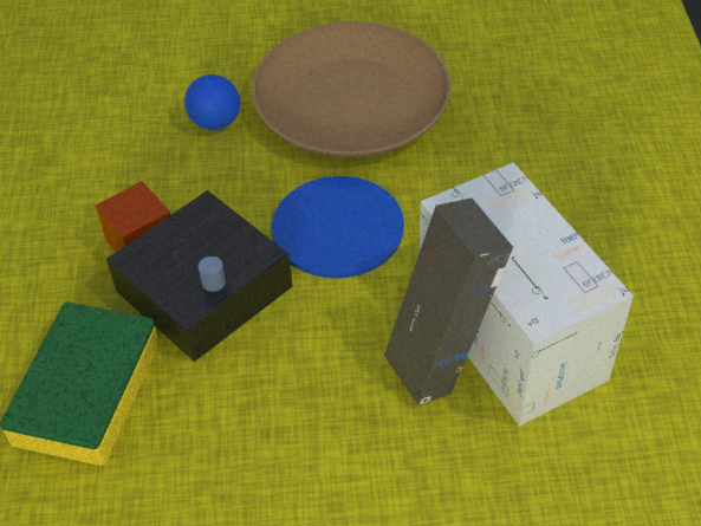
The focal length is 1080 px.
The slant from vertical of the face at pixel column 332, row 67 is 90 deg.
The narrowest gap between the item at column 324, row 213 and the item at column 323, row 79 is 1.4 cm.
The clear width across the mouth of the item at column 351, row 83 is 15.1 cm.
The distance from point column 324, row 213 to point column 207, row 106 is 12.5 cm.
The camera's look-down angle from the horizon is 50 deg.
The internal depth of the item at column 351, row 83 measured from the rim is 1.8 cm.
